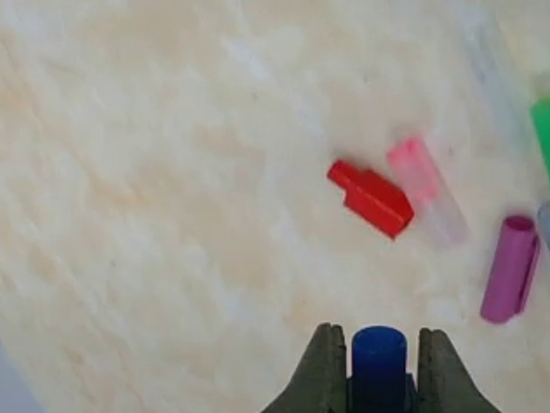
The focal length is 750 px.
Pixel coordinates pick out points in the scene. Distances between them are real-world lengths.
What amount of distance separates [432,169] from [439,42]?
0.043 m

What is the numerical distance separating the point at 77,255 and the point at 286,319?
0.460ft

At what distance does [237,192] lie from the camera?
1.054ft

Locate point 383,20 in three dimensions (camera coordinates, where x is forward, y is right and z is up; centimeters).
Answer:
(23.7, 3.5, 5.8)

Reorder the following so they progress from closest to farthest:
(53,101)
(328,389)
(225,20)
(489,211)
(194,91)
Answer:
(328,389), (489,211), (225,20), (194,91), (53,101)

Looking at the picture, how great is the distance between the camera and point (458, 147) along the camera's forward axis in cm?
24.2

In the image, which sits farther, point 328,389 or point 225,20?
point 225,20

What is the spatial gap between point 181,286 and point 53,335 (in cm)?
16.0

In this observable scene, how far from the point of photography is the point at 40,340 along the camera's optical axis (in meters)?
0.514

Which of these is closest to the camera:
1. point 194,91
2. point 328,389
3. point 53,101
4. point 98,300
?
point 328,389

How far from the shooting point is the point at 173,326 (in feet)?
1.336

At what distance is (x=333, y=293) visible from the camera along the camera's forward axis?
0.316 metres

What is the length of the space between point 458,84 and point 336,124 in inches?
2.07

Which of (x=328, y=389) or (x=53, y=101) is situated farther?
(x=53, y=101)

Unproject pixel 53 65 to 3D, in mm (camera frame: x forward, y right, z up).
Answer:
(353, -96, 62)

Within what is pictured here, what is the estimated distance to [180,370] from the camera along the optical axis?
426 millimetres

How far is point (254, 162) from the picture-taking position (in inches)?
12.02

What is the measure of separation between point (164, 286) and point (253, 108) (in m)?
0.135

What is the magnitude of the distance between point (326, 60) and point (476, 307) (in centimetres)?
10.5

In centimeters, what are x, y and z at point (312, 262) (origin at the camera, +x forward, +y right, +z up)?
(31.4, 1.6, -2.3)

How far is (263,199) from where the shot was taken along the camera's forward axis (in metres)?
0.313

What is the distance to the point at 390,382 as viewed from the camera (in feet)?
0.374
